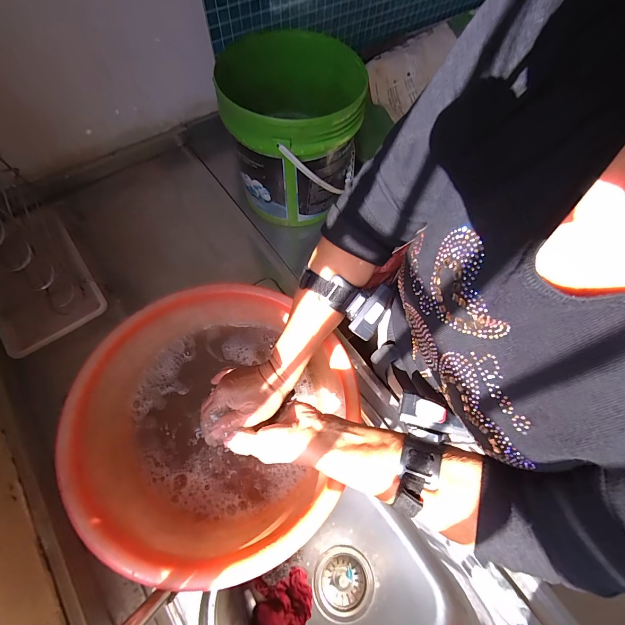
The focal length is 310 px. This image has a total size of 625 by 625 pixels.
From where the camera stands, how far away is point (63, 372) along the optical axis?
541 millimetres

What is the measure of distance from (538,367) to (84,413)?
0.50 meters

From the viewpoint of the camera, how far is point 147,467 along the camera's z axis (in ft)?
1.52

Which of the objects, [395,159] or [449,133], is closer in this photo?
[449,133]

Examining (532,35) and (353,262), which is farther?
(353,262)

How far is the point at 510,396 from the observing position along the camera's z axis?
0.23 metres

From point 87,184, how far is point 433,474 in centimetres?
81.6

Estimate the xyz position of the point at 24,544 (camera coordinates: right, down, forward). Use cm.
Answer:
(-33.7, 27.2, 36.6)

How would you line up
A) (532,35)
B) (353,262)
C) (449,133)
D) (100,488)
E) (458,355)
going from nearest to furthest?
1. (532,35)
2. (449,133)
3. (458,355)
4. (353,262)
5. (100,488)

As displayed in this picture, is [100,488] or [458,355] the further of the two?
[100,488]

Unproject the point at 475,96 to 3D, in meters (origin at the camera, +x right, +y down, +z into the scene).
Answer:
(0.104, -0.138, 0.200)

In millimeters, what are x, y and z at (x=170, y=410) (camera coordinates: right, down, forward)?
(-227, 157, 499)

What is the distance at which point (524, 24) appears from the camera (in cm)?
17.0

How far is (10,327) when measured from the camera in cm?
49.6

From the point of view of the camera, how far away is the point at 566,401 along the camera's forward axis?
0.19 meters

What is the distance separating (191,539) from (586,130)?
0.54m

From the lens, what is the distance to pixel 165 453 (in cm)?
47.5

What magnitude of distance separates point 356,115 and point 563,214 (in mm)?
417

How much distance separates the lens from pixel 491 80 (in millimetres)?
190

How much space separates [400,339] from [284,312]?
0.667ft

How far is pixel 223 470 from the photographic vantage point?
1.536ft

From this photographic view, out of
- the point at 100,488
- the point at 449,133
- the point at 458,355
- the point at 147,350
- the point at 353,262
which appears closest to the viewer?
the point at 449,133

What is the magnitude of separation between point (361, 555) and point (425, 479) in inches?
17.48
